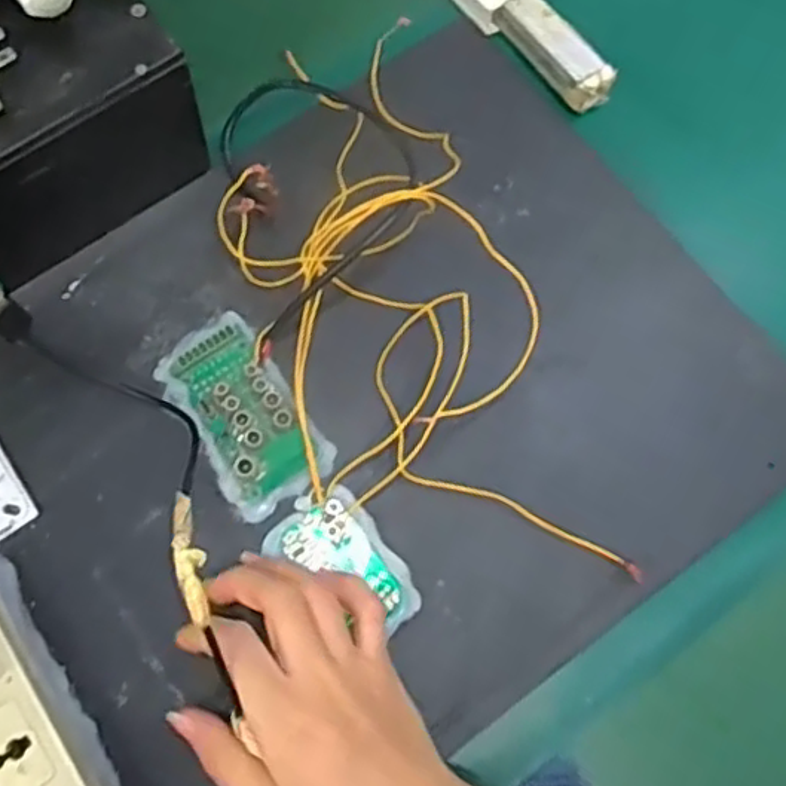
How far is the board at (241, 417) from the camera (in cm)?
41.1
